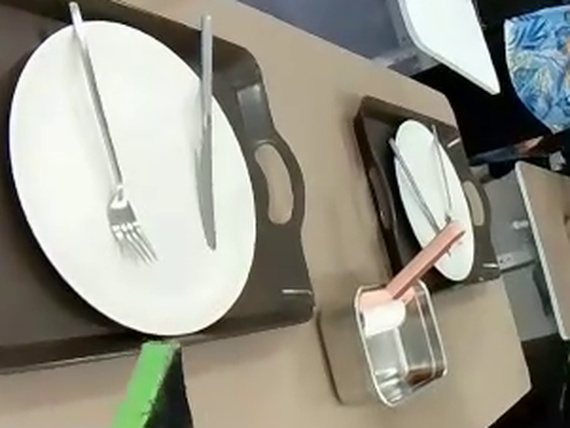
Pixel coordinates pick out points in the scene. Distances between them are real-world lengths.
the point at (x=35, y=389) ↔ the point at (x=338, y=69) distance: 64 centimetres.
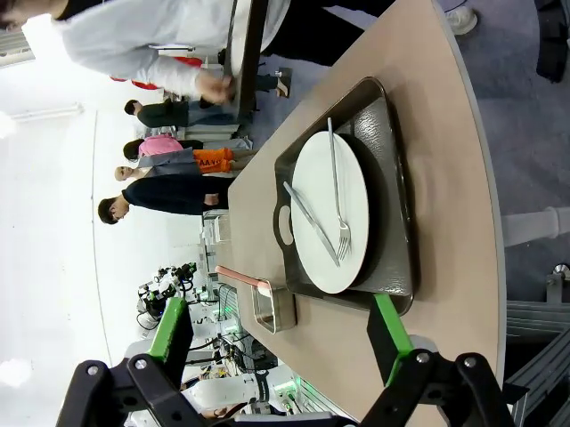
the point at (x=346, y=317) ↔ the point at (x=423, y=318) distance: 18 centimetres.
